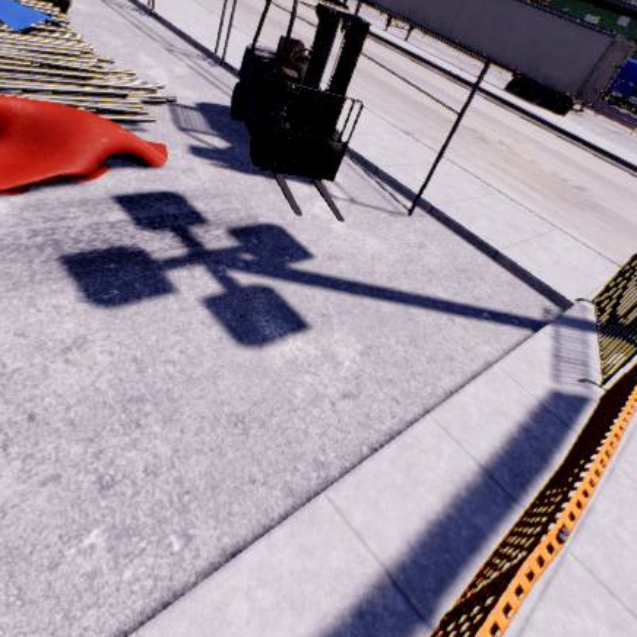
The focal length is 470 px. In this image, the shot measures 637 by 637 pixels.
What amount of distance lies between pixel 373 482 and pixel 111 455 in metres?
1.69

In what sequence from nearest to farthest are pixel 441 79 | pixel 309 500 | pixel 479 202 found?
pixel 309 500, pixel 479 202, pixel 441 79

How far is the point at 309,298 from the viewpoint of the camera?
187 inches

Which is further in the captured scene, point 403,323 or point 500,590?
point 403,323

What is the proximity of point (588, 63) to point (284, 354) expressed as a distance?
913 inches

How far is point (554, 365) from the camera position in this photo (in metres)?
5.09

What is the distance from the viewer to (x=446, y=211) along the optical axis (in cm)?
745

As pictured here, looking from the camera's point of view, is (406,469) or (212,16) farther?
(212,16)

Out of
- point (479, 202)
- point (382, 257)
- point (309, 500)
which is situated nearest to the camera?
point (309, 500)

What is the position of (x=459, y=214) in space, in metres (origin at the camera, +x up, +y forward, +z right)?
(1.70, 7.55, 2.26)

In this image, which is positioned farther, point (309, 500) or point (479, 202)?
point (479, 202)

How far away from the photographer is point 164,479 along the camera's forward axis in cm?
288

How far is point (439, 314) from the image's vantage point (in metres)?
5.35

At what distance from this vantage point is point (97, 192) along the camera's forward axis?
485cm

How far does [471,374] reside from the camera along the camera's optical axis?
473cm

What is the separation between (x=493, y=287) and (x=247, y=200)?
3.43 meters

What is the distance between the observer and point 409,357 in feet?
15.1

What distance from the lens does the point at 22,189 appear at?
14.5 feet

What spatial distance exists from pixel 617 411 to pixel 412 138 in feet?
26.5

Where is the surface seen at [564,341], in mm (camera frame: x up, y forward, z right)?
(-247, 5572, 2843)

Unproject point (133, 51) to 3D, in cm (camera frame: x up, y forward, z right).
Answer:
(525, 874, -364)

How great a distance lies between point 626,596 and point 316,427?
2.29 metres

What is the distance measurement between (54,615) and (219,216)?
158 inches
